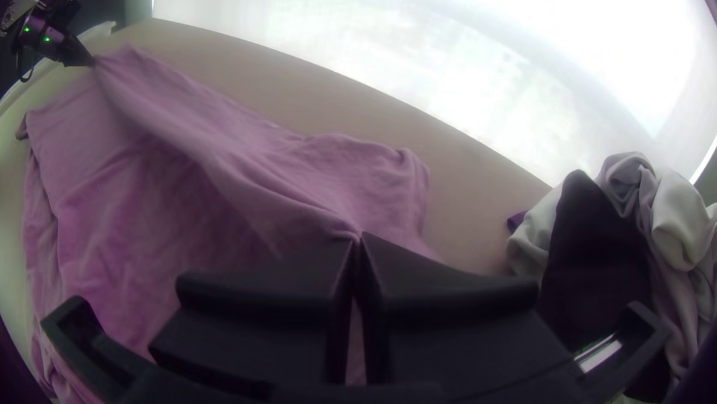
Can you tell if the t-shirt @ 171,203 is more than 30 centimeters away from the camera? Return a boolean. false
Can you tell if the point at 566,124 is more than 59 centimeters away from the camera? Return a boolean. false
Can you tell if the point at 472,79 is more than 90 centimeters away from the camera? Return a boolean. false
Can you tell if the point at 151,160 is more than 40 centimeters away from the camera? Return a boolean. false
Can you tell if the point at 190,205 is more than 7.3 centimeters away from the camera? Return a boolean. true
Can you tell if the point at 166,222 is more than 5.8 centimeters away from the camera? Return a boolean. true
